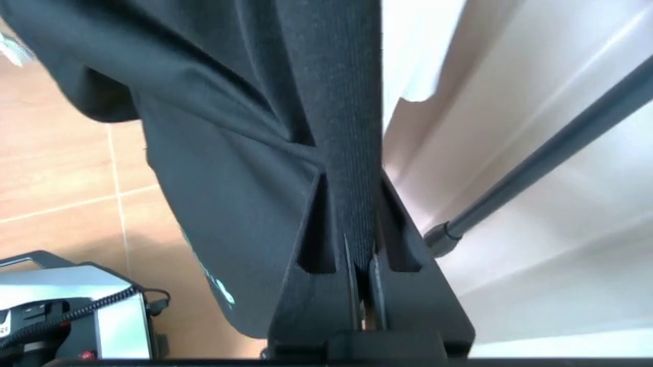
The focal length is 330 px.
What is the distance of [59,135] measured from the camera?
1153 mm

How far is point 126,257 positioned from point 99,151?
41.8 centimetres

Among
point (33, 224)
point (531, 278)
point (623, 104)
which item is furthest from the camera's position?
point (33, 224)

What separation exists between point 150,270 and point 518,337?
102.1 cm

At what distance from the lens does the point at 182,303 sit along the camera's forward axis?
38.77 inches

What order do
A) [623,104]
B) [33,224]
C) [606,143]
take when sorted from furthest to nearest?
[33,224], [606,143], [623,104]

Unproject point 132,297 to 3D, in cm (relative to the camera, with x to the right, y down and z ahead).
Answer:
(-44.5, 26.1, 75.0)

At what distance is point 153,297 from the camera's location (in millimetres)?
842

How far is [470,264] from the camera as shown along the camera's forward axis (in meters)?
0.823

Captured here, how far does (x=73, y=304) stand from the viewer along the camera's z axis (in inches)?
28.56

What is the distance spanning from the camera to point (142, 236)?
3.444 ft

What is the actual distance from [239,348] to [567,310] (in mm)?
827

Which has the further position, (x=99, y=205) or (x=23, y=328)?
(x=99, y=205)

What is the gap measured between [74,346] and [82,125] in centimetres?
81.8

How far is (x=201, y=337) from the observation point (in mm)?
963

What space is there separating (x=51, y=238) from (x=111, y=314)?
0.451 m

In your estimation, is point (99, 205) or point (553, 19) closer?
point (553, 19)

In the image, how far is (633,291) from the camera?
0.514 m

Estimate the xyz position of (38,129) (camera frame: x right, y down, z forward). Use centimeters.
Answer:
(-101.4, -19.1, 114.6)

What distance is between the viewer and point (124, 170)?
1.144 metres

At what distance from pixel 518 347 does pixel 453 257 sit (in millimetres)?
242

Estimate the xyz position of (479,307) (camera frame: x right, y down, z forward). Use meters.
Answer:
(0.389, 0.312, 0.829)

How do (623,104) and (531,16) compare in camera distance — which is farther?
(531,16)
